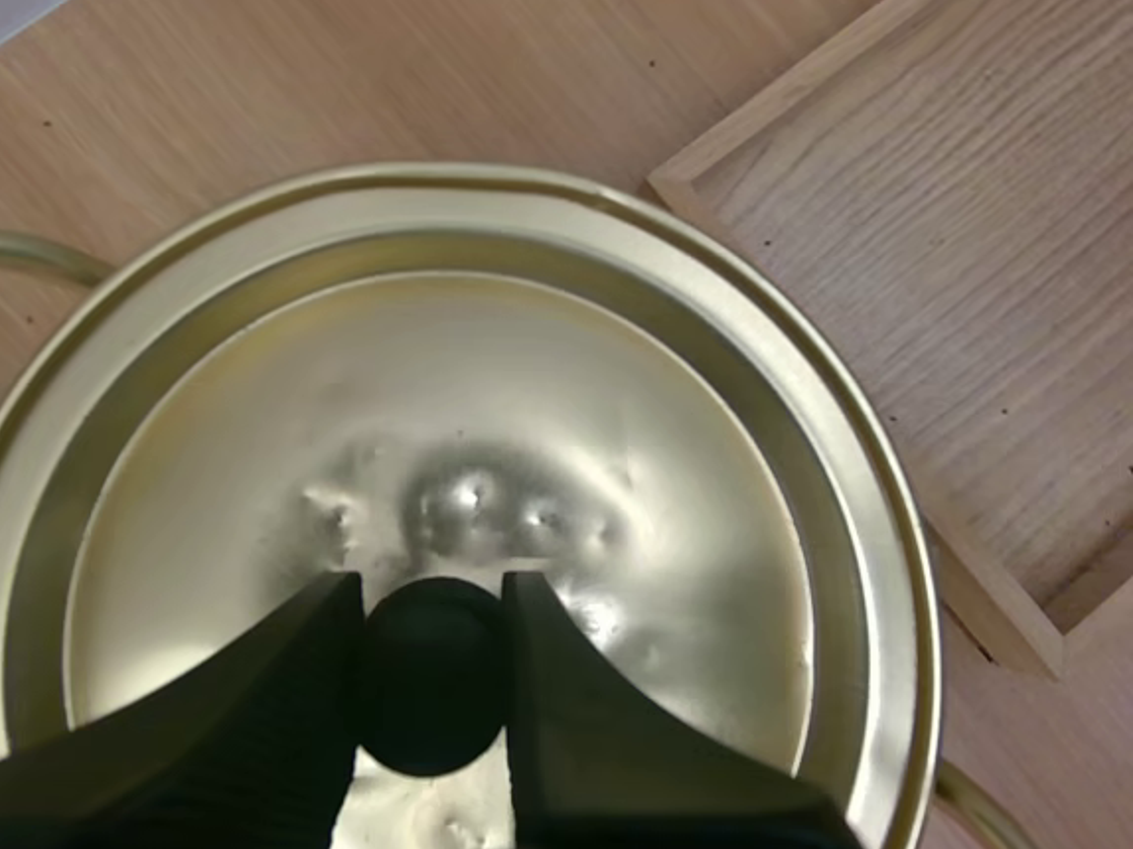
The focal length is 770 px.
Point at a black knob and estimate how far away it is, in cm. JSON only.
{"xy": [433, 699], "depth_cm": 11.3}
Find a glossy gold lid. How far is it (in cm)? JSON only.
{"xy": [464, 417], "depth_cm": 13.9}
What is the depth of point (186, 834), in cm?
6.6
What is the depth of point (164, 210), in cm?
21.4
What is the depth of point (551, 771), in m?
0.06
